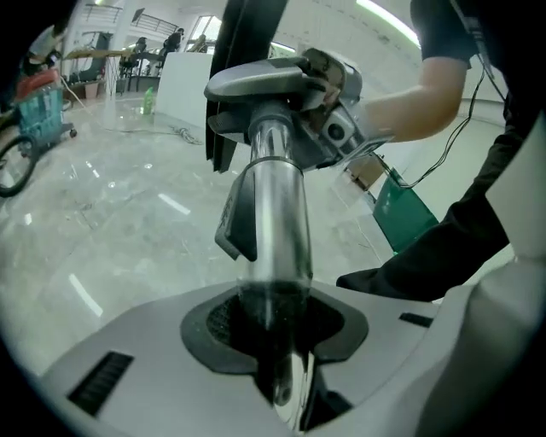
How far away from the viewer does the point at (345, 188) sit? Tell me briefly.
From the viewpoint of this photo, the point at (345, 188) is 61.7 inches away.
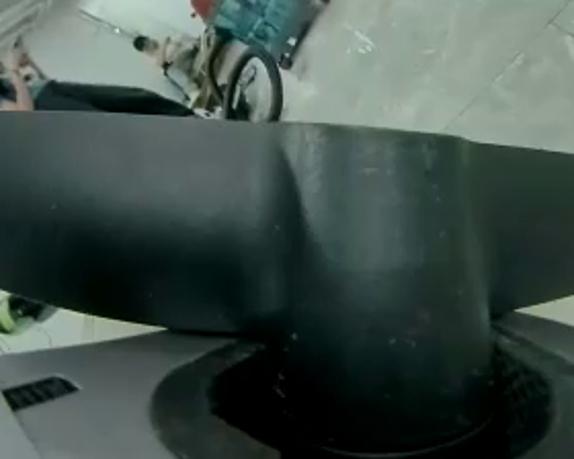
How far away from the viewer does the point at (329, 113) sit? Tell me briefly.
From the viewpoint of this photo, the point at (329, 113) is 26.2 inches away.
